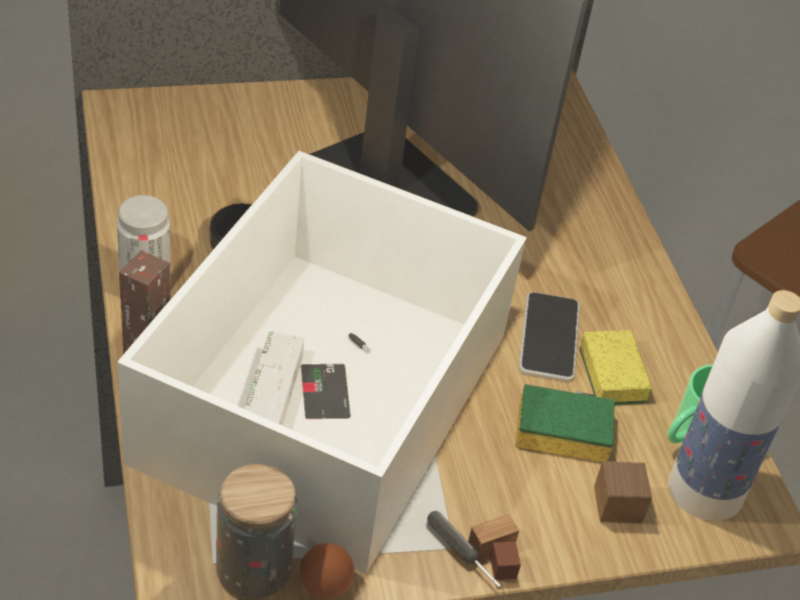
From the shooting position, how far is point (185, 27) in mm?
1954

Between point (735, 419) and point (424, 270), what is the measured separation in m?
0.445

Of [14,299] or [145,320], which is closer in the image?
[145,320]

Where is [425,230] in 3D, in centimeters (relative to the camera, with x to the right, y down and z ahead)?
(3.1, -8.4, 166.1)

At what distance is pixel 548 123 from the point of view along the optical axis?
1.571m

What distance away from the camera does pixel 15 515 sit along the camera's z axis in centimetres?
258.8

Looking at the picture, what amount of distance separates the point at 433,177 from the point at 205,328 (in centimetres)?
47.8

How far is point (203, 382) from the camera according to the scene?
1623mm

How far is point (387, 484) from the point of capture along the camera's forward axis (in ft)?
4.545

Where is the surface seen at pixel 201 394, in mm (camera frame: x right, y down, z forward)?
(-201, 96, 1392)

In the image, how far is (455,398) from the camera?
1571 millimetres

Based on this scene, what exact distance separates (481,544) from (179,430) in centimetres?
34.3

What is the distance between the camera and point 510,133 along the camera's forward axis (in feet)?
5.363

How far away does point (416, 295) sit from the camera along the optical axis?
5.705ft

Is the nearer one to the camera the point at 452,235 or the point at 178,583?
the point at 178,583

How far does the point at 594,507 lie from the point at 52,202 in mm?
1995

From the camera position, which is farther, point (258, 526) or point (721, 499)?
point (721, 499)
